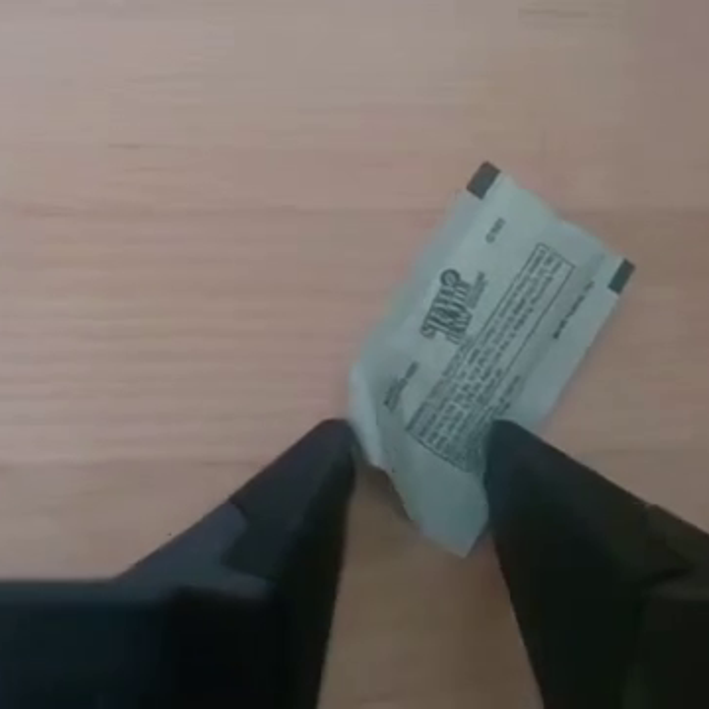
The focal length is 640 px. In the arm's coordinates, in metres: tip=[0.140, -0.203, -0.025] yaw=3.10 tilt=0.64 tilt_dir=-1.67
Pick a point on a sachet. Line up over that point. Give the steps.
Sachet: pixel (489, 371)
Spot straight below the gripper: (420, 462)
Offset right in the image ≈ 0.011 m
Offset up in the image ≈ 0.015 m
Image right, in the arm's axes = (cos(yaw), sin(yaw)) = (cos(3.10), sin(3.10)) = (-0.999, 0.042)
Image up, in the arm's axes = (-sin(yaw), cos(yaw)) = (-0.042, -0.999)
Move = offset right × image right + offset up × image up = 0.011 × (-0.999, 0.042) + 0.015 × (-0.042, -0.999) = (-0.012, -0.015) m
Target = tip + move = (0.140, -0.203) + (-0.012, -0.015) = (0.128, -0.218) m
Length of the move = √((-0.012)² + (-0.015)²) = 0.019 m
Lined up to begin with (within 0.02 m)? 0.019 < 0.02, so yes
